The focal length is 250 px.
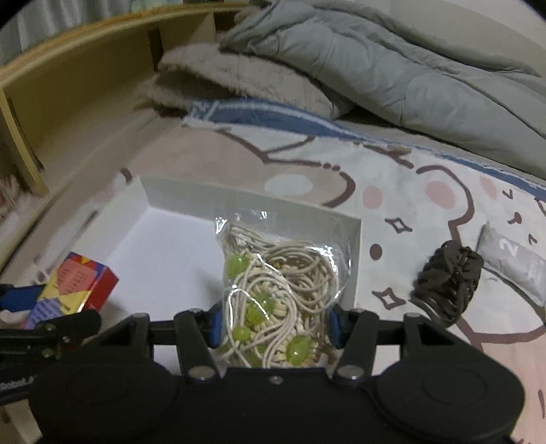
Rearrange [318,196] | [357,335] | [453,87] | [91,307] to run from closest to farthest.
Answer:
[357,335], [91,307], [318,196], [453,87]

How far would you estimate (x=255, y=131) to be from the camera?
42.0cm

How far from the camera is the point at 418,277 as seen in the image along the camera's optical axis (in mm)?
234

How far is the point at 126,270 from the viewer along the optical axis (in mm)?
246

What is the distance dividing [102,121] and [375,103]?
0.762 metres

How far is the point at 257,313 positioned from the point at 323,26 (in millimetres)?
605

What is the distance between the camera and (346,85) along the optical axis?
0.443m

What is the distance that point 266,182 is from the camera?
34.9 centimetres

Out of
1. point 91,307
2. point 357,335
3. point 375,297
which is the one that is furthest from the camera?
point 375,297

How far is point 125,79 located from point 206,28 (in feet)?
1.080

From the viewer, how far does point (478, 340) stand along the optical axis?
0.173m

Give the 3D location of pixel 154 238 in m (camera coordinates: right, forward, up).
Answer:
(-0.149, 0.279, -0.001)

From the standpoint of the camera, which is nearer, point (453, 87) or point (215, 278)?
point (215, 278)

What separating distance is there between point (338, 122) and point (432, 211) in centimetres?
33.6

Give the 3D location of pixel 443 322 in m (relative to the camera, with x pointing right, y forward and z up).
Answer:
(0.158, 0.197, -0.081)

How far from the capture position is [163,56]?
439 millimetres

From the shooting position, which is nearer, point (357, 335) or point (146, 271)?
point (357, 335)

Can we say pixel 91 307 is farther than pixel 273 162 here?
No

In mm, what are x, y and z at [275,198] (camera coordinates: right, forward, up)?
(-3, 250, 39)

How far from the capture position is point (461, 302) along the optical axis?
7.16 inches

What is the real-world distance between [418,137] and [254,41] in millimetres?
399

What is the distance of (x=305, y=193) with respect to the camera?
32.9cm

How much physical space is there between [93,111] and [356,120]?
2.522 ft
